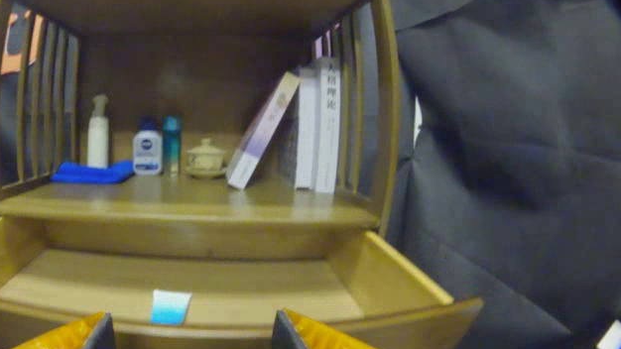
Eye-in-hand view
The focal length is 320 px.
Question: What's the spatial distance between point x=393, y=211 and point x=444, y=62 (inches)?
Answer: around 23.1 in

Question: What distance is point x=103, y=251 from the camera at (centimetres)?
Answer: around 39.6 cm

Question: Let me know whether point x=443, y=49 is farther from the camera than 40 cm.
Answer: yes

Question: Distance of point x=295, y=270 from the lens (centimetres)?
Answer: around 45.3 cm

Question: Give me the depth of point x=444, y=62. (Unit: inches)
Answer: around 33.8 in

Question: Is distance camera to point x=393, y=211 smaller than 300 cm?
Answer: yes

